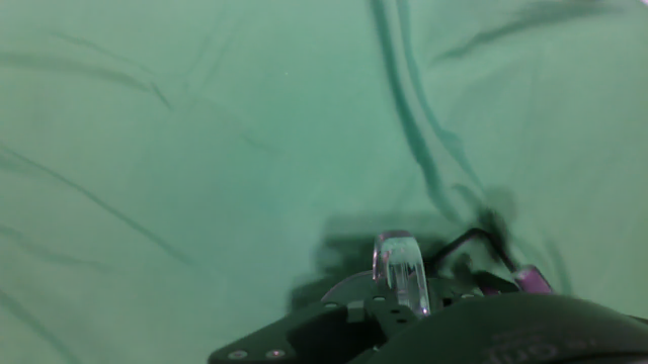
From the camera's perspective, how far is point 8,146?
33.2cm

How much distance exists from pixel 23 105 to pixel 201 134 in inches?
5.01

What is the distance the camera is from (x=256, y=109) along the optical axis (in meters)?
0.34

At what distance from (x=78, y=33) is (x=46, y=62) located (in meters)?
0.03

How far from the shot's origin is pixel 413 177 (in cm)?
35.0

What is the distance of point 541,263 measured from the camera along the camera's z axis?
364 millimetres

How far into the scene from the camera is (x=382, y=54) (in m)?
0.34

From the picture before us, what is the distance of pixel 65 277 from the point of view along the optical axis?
1.127 feet

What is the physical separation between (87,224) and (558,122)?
0.36m

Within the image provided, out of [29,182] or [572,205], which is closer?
[29,182]

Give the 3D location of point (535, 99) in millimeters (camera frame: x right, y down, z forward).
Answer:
(155, -64, 348)

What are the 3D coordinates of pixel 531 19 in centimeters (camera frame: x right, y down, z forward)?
(14.8, -12.2, 34.0)

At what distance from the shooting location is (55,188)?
1.104ft

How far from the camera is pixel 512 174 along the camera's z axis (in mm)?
353

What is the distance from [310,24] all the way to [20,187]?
242 mm

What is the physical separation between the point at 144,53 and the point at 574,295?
1.246 feet

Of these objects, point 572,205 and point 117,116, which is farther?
point 572,205

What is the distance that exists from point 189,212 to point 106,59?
4.91 inches

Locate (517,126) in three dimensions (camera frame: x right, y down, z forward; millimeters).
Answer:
(143, -43, 349)

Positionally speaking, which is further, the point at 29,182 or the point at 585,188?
the point at 585,188

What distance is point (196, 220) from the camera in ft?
1.13
